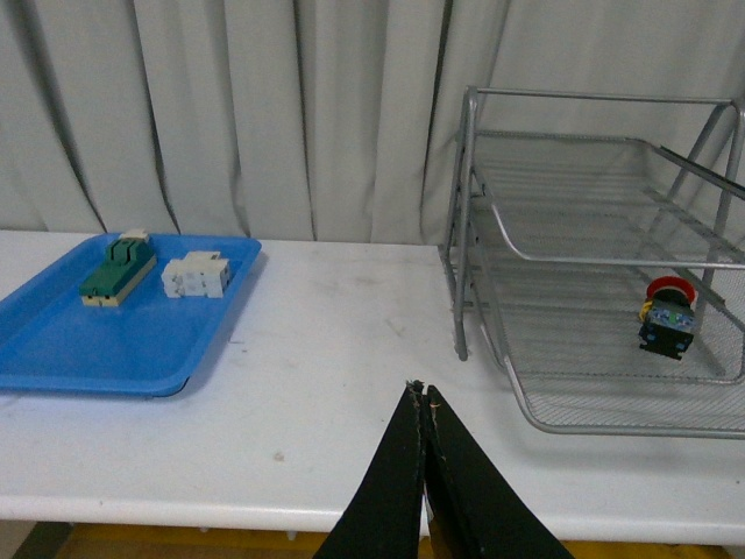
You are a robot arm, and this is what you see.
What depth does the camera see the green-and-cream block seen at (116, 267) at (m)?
0.626 metres
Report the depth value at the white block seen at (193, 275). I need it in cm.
60.5 centimetres
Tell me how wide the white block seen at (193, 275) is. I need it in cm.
8.7 centimetres
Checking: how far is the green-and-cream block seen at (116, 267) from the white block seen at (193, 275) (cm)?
11.6 centimetres
